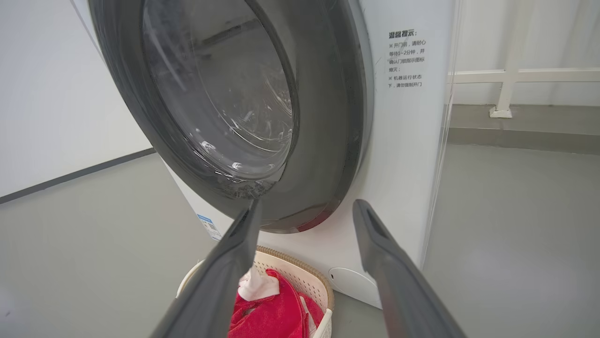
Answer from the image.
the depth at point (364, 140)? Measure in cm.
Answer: About 23.2 centimeters
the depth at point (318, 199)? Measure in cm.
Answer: About 30.2 centimeters
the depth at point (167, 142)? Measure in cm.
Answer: About 45.6 centimeters
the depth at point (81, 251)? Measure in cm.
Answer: About 87.4 centimeters
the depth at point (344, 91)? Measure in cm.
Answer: About 20.6 centimeters
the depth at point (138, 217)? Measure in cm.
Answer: About 99.6 centimeters
